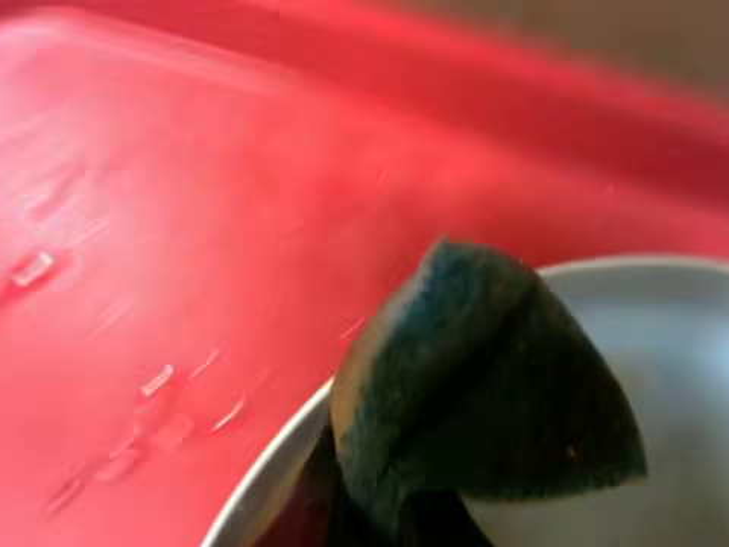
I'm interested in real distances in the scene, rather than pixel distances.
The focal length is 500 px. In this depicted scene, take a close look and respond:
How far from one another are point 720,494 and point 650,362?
4.0cm

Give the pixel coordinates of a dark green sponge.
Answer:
(483, 397)

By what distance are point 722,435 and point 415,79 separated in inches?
4.15

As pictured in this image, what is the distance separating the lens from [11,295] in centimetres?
9.8

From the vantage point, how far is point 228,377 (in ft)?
0.332

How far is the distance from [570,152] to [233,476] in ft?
0.327

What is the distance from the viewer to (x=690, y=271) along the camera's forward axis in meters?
0.098

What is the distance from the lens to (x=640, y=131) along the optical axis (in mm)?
104

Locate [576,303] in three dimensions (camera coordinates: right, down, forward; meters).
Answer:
(0.042, 0.006, 0.097)

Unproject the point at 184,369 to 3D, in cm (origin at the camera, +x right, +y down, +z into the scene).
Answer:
(-3.6, 1.9, 10.0)

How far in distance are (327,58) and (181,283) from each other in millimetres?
55

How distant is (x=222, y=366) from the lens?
10.1 centimetres

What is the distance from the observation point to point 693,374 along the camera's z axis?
0.348 ft

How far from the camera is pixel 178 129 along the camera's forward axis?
10.3 cm

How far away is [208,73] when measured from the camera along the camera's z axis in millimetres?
104
